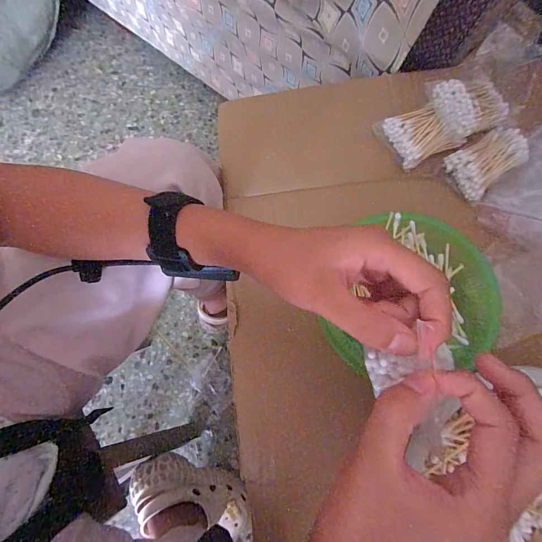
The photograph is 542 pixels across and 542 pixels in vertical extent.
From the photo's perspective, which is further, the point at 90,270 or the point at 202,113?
the point at 202,113

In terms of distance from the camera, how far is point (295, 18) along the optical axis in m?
0.516

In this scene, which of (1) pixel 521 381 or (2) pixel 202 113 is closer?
(1) pixel 521 381

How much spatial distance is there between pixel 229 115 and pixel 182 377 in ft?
1.897

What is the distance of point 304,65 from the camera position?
59.0cm

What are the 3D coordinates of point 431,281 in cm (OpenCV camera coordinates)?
(8.4, 0.6, 16.4)

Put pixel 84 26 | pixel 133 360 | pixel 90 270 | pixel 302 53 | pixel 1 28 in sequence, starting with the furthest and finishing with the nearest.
pixel 84 26 → pixel 1 28 → pixel 133 360 → pixel 302 53 → pixel 90 270

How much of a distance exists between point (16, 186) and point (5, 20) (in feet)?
3.464

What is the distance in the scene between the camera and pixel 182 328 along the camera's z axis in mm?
779

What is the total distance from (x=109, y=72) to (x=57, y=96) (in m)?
0.181

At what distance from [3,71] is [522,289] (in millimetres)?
1336

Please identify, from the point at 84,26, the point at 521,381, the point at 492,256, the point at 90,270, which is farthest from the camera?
the point at 84,26

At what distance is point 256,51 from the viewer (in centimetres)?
65.0

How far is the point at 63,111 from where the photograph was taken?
0.985 metres

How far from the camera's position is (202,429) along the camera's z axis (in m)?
0.707

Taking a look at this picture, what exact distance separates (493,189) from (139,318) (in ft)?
1.366

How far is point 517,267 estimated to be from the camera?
0.320m

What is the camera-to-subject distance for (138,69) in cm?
101.8

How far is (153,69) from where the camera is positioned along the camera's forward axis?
1.007 m

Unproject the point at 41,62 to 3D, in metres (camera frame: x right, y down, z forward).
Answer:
(-0.718, -0.652, 0.981)

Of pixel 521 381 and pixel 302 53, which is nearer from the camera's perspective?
pixel 521 381

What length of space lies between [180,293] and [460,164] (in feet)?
2.139

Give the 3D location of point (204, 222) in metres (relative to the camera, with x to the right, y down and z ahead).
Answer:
(-0.048, -0.035, 0.225)
